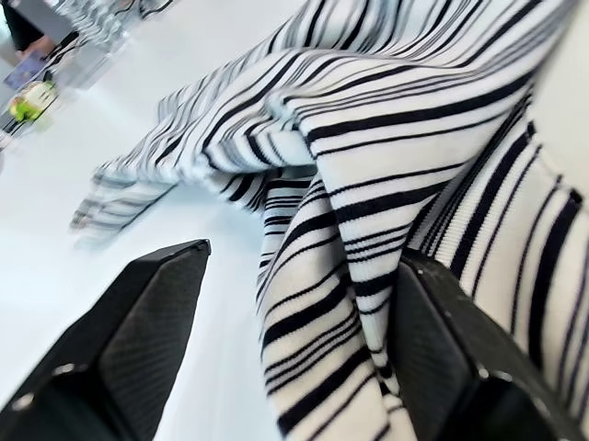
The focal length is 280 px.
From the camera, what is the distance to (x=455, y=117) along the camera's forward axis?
0.086 metres

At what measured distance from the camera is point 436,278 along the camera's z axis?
0.218ft

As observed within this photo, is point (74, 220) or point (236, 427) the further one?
point (74, 220)

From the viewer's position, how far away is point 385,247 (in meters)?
0.074

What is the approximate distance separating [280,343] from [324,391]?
17mm

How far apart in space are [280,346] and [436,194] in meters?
0.068

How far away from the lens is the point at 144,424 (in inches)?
2.41

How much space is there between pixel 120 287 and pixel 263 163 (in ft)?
0.230

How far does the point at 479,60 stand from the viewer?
10.8 centimetres

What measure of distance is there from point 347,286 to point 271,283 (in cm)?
2.4

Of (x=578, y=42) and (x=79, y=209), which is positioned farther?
(x=79, y=209)

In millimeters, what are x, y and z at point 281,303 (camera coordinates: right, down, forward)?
(-5, 20, 83)

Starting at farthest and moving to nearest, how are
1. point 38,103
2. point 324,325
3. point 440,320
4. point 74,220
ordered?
point 38,103 > point 74,220 > point 324,325 > point 440,320

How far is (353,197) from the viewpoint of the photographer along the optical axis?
0.249ft

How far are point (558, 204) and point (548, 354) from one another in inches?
1.64

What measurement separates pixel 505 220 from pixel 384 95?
54 mm

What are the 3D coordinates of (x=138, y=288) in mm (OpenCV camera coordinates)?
(-35, 12, 62)

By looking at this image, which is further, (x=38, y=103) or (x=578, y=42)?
(x=38, y=103)

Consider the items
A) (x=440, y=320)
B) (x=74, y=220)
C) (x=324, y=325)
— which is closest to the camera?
(x=440, y=320)

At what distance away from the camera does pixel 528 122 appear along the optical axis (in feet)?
0.314

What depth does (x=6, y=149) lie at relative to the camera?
0.598 m

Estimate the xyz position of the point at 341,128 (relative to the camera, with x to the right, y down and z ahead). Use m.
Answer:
(0.014, -0.033, 0.084)

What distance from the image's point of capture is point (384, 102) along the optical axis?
0.291 feet
